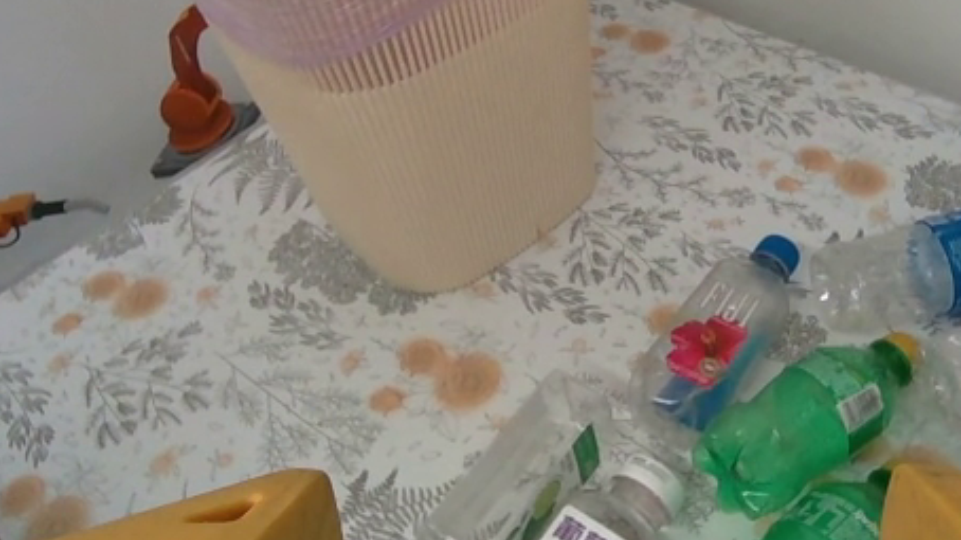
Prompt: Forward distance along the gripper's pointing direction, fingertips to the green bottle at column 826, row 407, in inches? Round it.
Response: Approx. 12 in.

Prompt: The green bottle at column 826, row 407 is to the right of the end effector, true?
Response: Yes.

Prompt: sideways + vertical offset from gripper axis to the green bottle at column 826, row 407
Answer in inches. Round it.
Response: Right: 5 in, down: 9 in.

